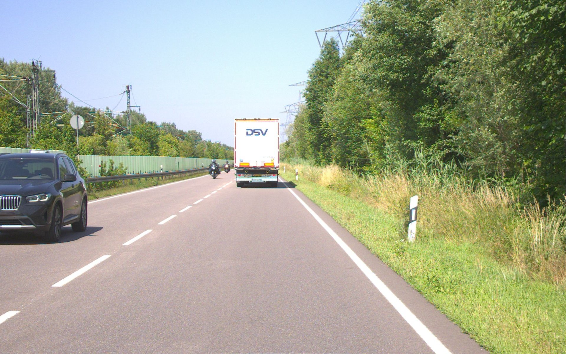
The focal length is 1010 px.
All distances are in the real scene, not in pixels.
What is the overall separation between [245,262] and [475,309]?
5.64 metres

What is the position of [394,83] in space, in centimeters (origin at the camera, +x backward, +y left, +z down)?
(-3445, -386, -305)

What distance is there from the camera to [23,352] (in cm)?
801

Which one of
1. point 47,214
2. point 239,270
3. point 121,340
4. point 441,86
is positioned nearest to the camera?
point 121,340

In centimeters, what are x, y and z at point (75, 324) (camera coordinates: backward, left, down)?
(-935, 190, 139)

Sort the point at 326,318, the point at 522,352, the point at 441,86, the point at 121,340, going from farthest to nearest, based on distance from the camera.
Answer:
the point at 441,86 → the point at 326,318 → the point at 121,340 → the point at 522,352

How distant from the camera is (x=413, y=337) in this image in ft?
29.1

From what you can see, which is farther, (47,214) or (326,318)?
(47,214)

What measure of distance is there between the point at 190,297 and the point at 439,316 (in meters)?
2.87

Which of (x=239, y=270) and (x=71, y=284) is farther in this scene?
(x=239, y=270)

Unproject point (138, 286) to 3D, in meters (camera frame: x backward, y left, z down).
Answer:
(-12.25, 1.73, 1.36)

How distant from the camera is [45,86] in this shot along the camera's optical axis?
77.0m

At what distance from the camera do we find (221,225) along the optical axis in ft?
76.6

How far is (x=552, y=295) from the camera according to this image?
11.0 meters

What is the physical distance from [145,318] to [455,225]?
1121 cm

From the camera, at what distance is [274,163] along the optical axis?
56669 mm

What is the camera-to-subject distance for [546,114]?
20.5 m

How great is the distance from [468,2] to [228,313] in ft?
83.4

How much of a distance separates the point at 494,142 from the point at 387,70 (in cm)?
714

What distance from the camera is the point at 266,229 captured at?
2198 centimetres

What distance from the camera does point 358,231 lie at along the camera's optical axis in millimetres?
21400

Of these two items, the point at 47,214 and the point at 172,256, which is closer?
the point at 172,256

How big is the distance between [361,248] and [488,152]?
13.5m
